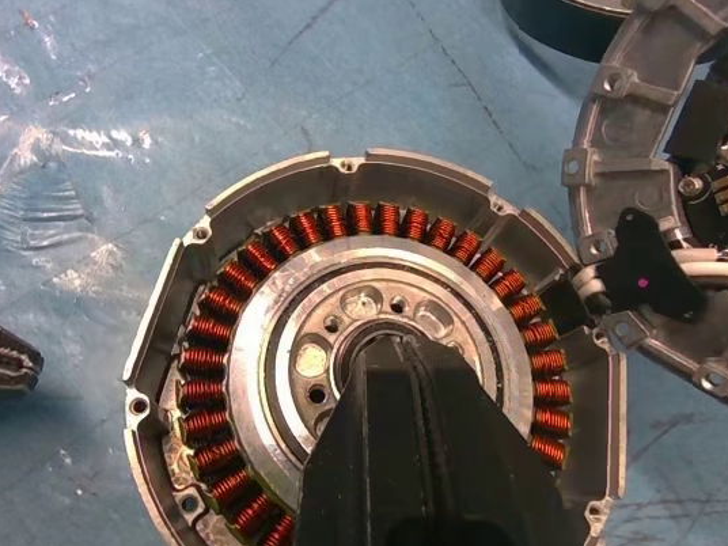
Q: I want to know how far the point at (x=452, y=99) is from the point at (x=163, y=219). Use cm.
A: Approximately 9.7 centimetres
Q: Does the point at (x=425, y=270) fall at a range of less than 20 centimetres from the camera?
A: Yes
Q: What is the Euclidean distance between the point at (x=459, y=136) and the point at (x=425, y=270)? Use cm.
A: Approximately 7.1 centimetres
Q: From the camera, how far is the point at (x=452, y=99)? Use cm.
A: Approximately 17.3 centimetres
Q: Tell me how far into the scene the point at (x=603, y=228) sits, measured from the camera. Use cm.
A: Approximately 11.3 centimetres
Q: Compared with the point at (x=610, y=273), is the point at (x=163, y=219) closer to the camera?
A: No
